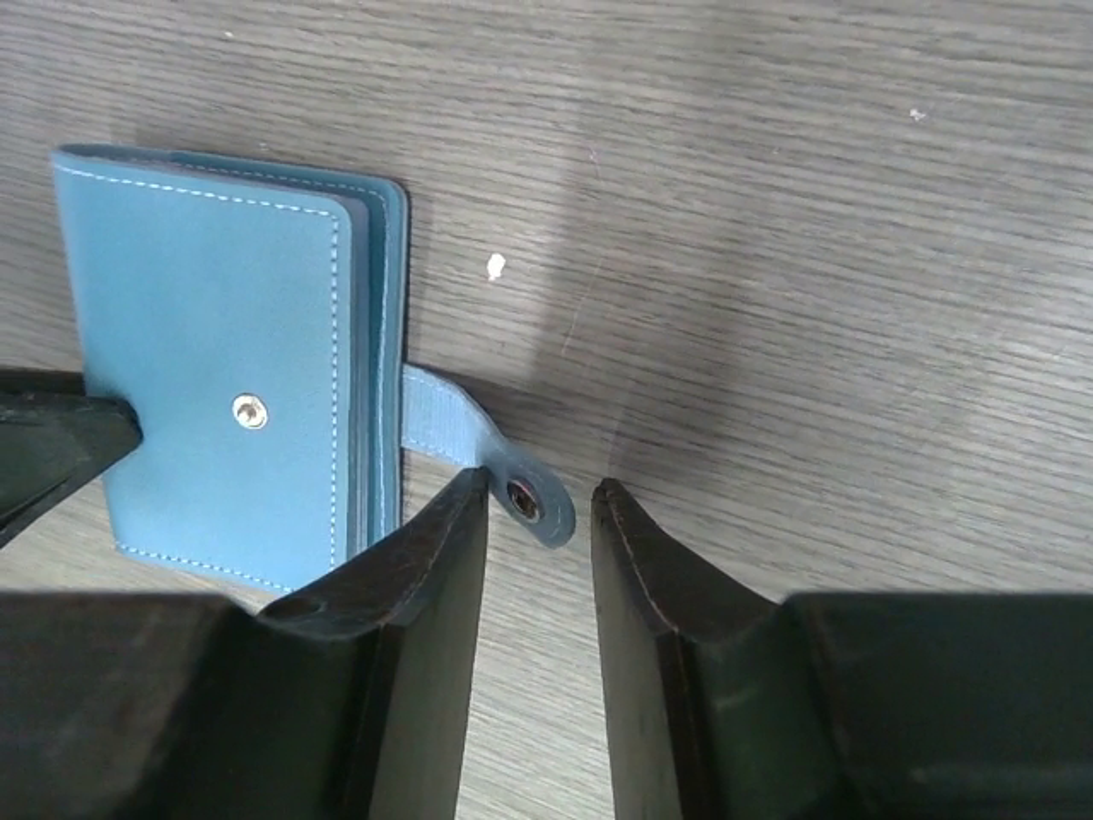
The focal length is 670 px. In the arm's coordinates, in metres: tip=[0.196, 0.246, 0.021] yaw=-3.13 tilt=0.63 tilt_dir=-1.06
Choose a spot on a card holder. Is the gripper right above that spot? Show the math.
Card holder: pixel (241, 282)
Spot straight below the gripper: (536, 489)
Gap right in the image: about -0.060 m
Gap up in the image: about 0.045 m
Image right, in the arm's axes = (cos(yaw), sin(yaw)) = (cos(-3.13), sin(-3.13)) = (-1.000, -0.012)
Image up, in the arm's axes = (-sin(yaw), cos(yaw)) = (0.012, -1.000)
Move = gap right * image right + gap up * image up = -0.060 * (-1.000, -0.012) + 0.045 * (0.012, -1.000) = (0.061, -0.044) m
Target = tip + move = (0.196, 0.246) + (0.061, -0.044) = (0.257, 0.202) m
Length of the move = sqrt(0.061^2 + (-0.044)^2) = 0.075 m
Lined up (within 0.02 m)? 0.075 >= 0.02, so no
